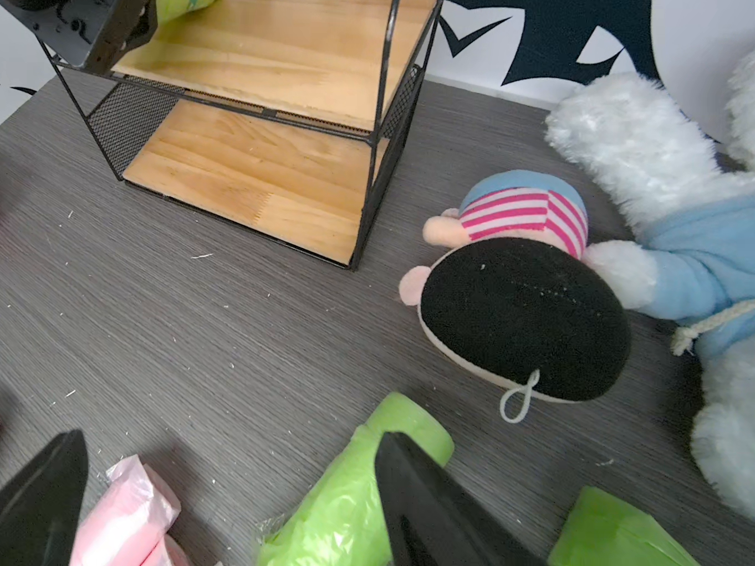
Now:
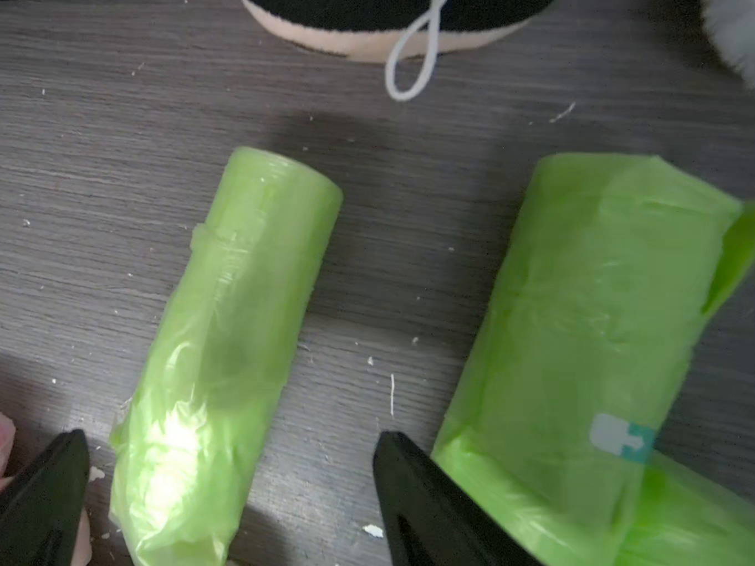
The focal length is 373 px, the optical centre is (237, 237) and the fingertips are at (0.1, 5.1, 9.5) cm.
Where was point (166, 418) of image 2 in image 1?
[322, 540]
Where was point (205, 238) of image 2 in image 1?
[366, 436]
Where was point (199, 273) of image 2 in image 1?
[360, 456]
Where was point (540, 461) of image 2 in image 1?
out of view
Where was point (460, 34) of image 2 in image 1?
[543, 394]
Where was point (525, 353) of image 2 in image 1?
out of view
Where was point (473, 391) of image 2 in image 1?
out of view
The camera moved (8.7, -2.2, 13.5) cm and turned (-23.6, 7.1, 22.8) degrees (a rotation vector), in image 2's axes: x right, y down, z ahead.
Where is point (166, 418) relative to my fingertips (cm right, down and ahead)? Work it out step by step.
In image 1: (322, 540)
Lens distortion: small
Without the rotation = (322, 540) rotated by (23.6, -7.1, -22.8) degrees = (325, 304)
Parallax in x = 325 − 166 = 159 px
Pixels from centre = 325 − 237 = 88 px
Depth = (focal length × move right − pixels from centre × move ahead) / parallax = (373 × 8.7 − 88 × 13.5) / 159 = (3245.1 − 1188) / 159 = 2057.1 / 159 = 12.9 cm
Right of the camera ≈ -2.5 cm
Down from the camera ≈ 5.9 cm
From the fingertips = (right, down, depth) − fingertips = (-2.5, 5.9, 12.9) − (0.1, 5.1, 9.5) = (-2.6, 0.8, 3.4) cm
Between the fingers? no
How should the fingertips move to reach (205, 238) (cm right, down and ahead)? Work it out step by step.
In image 1: (366, 436)
Lens distortion: small
Without the rotation = (366, 436) rotated by (23.6, -7.1, -22.8) degrees = (337, 219)
Parallax in x = 337 − 205 = 132 px
Pixels from centre = 337 − 237 = 100 px
Depth = (focal length × move right − pixels from centre × move ahead) / parallax = (373 × 8.7 − 100 × 13.5) / 132 = (3245.1 − 1350) / 132 = 1895.1 / 132 = 14.4 cm
Right of the camera = (x − centre x) × depth / focal length = (205 − 237) × 14.4 / 373 = -1.2 cm
Down from the camera = (y − centre y) × depth / focal length = (238 − 237) × 14.4 / 373 = 0.0 cm
From the fingertips = (right, down, depth) − fingertips = (-1.2, 0.0, 14.4) − (0.1, 5.1, 9.5) = (-1.3, -5.1, 4.9) cm
Between the fingers? no
